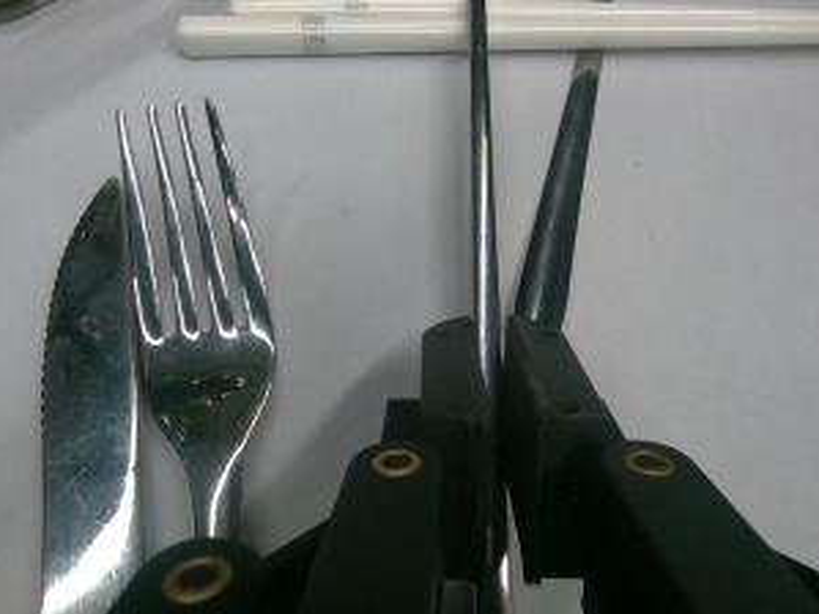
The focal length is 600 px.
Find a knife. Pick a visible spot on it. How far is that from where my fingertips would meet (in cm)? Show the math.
Where the fingertips would meet: pixel (486, 368), depth ~ 11.4 cm
Knife: pixel (89, 382), depth ~ 10.3 cm
Ahead = object depth - fingertip depth = 10.3 - 11.4 = -1.1 cm
Right of the fingertips ~ -7.0 cm
Down from the fingertips ~ 0.2 cm
Distance = sqrt(ahead**2 + right**2 + down**2) = sqrt((-1.1)**2 + (-7.0)**2 + 0.2**2) = 7.1 cm
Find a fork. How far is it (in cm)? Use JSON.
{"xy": [195, 300], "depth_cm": 11.4}
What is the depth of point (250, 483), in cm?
10.4
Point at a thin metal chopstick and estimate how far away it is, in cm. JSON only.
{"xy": [483, 176], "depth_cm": 13.6}
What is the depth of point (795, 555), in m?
0.110
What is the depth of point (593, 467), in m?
0.072
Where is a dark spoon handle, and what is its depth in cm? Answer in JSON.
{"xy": [560, 206], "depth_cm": 13.5}
